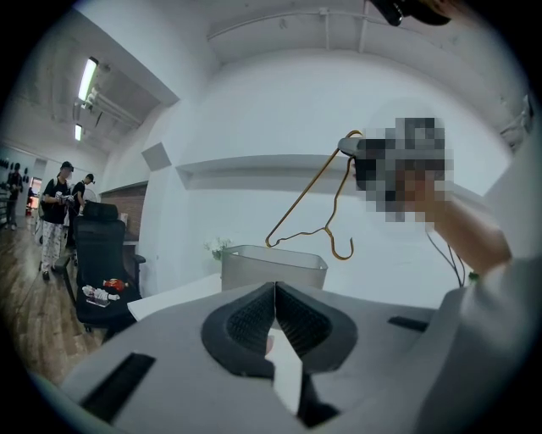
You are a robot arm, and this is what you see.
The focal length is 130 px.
Point to the container, then give the depth in cm.
[273, 264], 35 cm
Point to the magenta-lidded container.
Not visible
